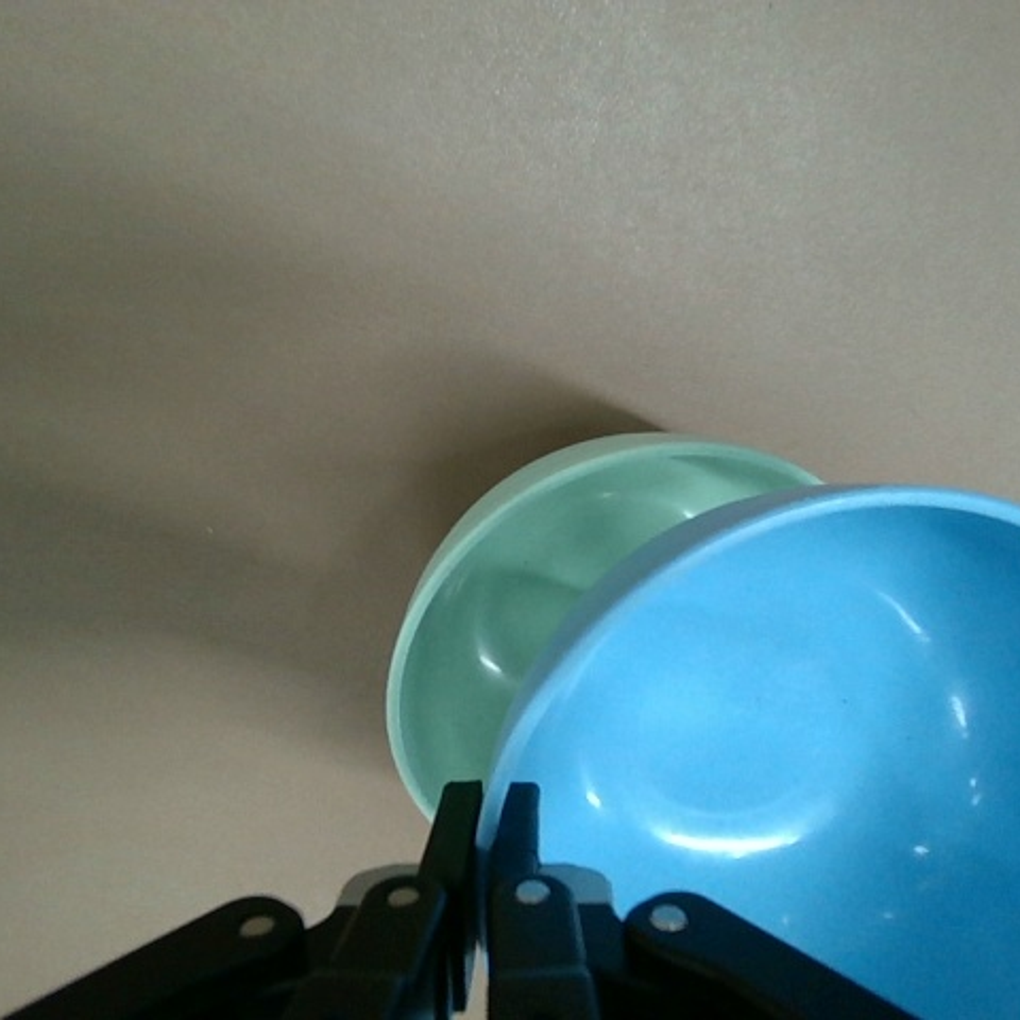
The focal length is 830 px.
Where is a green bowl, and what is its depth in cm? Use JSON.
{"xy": [515, 564], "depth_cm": 23.9}
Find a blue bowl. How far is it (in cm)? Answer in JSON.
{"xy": [878, 721], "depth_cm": 18.4}
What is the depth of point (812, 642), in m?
0.182
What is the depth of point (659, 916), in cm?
10.9
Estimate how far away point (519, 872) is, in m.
0.126
